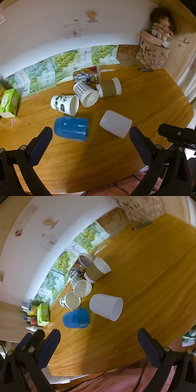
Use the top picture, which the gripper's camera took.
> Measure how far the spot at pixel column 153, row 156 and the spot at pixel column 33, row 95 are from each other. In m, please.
0.457 m
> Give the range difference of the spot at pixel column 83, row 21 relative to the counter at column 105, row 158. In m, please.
0.041 m
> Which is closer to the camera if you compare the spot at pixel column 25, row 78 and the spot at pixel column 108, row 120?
the spot at pixel column 108, row 120
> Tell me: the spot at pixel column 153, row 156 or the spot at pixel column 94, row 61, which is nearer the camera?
the spot at pixel column 153, row 156
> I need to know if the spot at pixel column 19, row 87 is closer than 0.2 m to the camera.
nope
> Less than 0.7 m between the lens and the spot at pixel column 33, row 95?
yep
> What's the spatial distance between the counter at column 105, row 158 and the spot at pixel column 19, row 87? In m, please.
0.531 m
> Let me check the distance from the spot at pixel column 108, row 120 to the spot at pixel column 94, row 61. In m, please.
0.345 m
